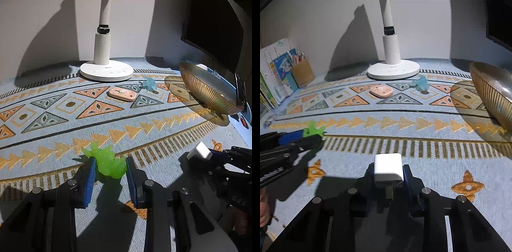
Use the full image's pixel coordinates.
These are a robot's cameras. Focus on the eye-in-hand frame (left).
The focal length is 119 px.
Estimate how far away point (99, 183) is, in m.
0.12
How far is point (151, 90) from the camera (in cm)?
27.4
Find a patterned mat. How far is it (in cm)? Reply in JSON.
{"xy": [37, 124], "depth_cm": 17.5}
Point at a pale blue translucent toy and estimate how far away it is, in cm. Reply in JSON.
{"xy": [149, 84], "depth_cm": 26.2}
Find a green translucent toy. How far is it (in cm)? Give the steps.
Pixel: (109, 162)
Endpoints: (97, 169), (112, 150)
Size in pixels = sqrt((112 - 97)**2 + (169 - 150)**2) = 24 px
Real size ~ 2.5 cm
Depth = focal length * real size / size in pixels = 119 * 2.5 / 24 = 12.4 cm
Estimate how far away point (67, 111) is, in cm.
20.0
